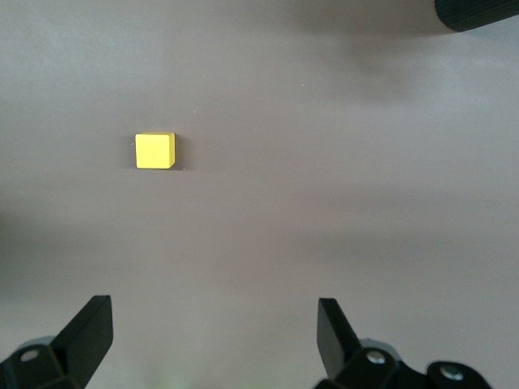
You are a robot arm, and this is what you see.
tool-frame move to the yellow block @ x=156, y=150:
left 10.9 centimetres, up 6.0 centimetres, forward 35.3 centimetres
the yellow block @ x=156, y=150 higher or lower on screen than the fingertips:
higher
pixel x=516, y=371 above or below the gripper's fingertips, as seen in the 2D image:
below
